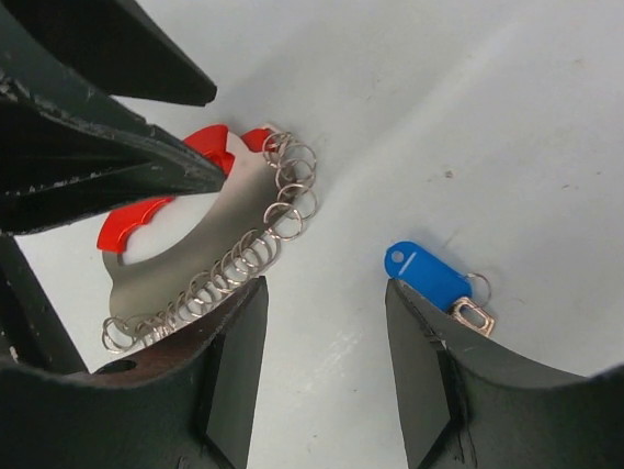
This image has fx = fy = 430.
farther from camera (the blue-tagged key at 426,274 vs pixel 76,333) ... Pixel 76,333.
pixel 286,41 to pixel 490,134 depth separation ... 0.048 m.
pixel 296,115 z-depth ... 0.260 m.
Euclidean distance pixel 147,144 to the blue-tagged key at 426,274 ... 0.142 m.
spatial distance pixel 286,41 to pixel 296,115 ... 0.051 m.
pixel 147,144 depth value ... 0.142 m.
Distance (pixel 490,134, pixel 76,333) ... 0.285 m.
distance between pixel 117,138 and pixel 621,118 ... 0.224 m.
